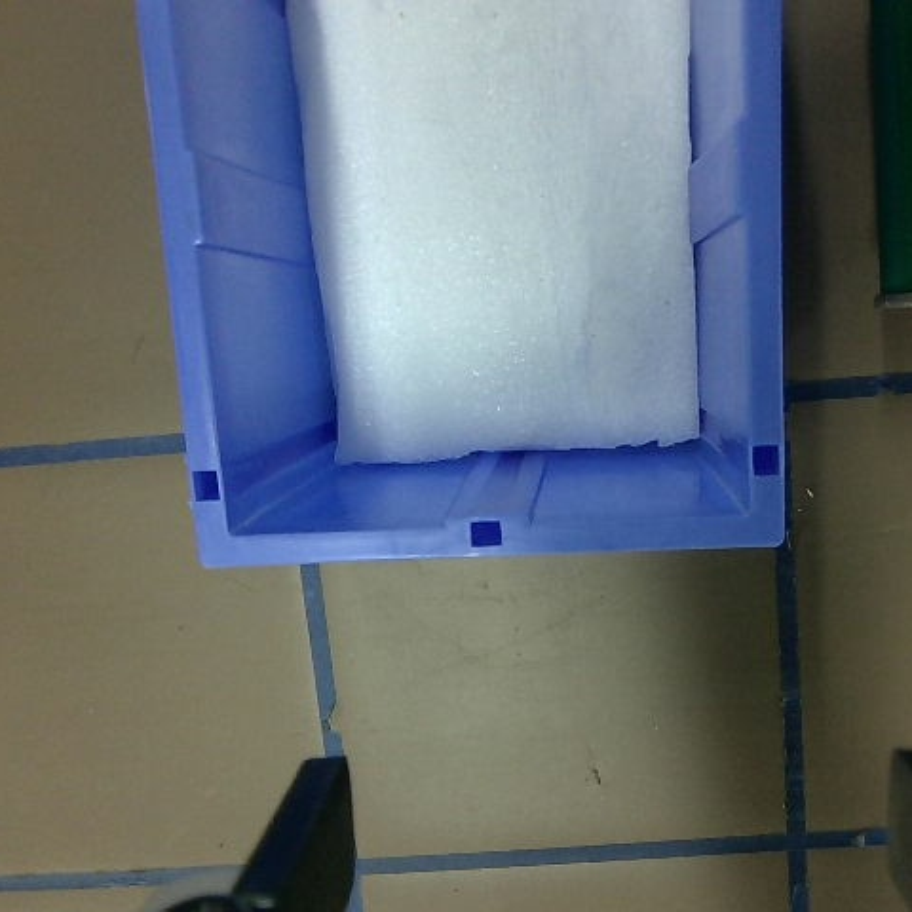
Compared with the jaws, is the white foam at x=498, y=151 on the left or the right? Left.
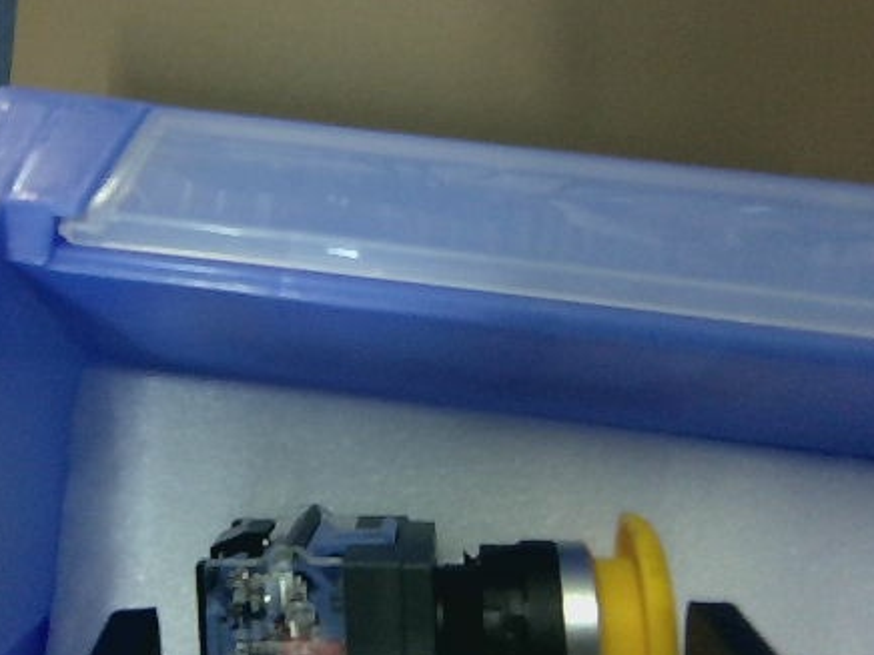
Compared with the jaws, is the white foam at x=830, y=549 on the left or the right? Right.
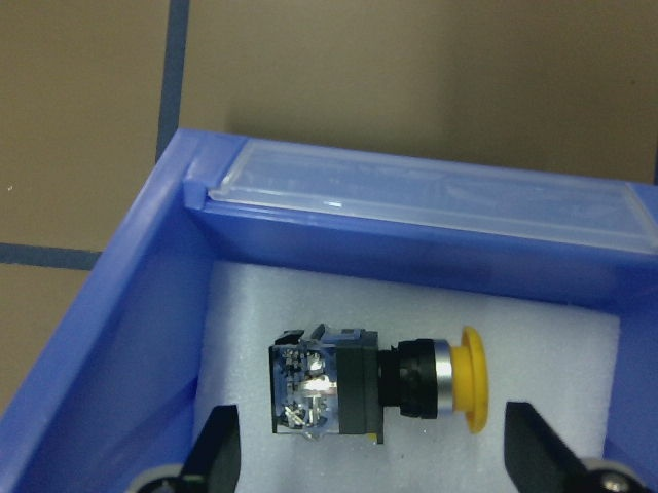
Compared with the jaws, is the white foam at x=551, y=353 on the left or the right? Right.
